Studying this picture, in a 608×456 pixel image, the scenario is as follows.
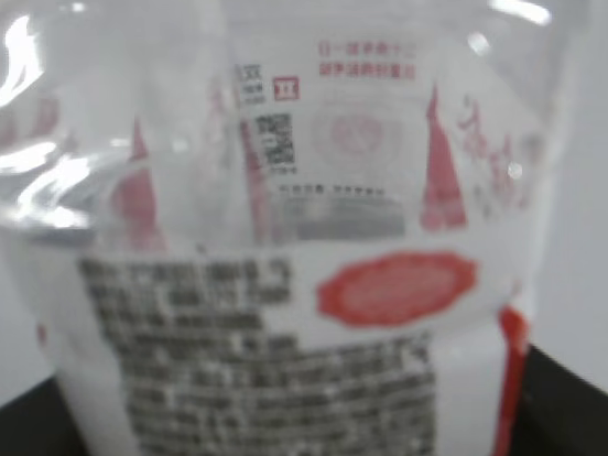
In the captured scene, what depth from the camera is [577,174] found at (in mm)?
313

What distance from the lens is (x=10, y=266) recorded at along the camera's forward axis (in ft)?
1.143

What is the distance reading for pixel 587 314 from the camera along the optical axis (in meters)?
0.310

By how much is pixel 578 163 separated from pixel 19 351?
1.153 ft

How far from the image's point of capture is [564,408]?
72 mm

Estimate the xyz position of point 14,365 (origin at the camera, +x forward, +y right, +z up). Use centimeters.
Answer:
(33.5, -17.3, -8.2)

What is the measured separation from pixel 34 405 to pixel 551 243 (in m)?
0.302

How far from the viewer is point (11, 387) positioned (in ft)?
1.085

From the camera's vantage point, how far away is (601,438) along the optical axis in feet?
0.210

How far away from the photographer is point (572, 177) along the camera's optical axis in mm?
314

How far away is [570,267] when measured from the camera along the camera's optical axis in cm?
31.4

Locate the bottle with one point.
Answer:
(290, 234)

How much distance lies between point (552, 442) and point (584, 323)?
0.919 ft

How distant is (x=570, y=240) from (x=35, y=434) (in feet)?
1.021

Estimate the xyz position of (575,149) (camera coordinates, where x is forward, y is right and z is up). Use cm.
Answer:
(31.4, 15.9, 4.6)
